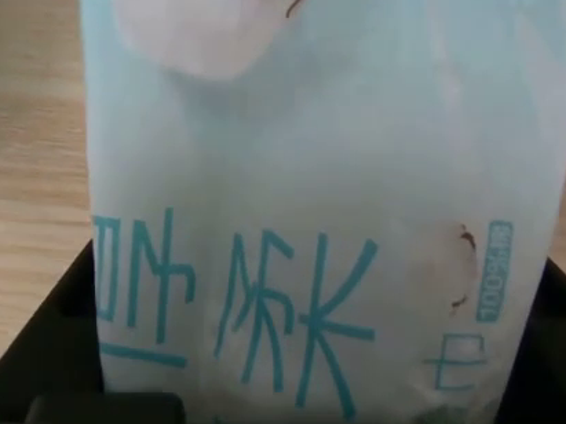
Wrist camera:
I want to know how far the spot at pixel 13,3 is from the camera. I'd estimate 15.4 centimeters.
depth of the spot at pixel 65,116 The depth is 15.6 centimeters.
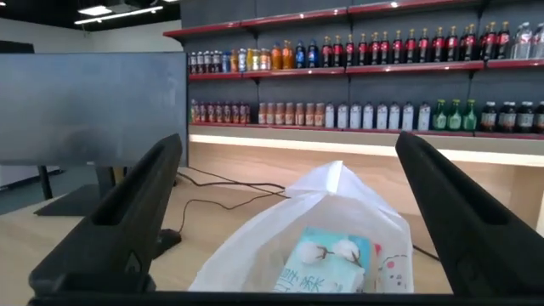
I want to know how far the spot at pixel 502,111 is from the camera. I'd estimate 147.7 centimeters.
depth of the spot at pixel 170,71 The depth is 56.1 centimeters.
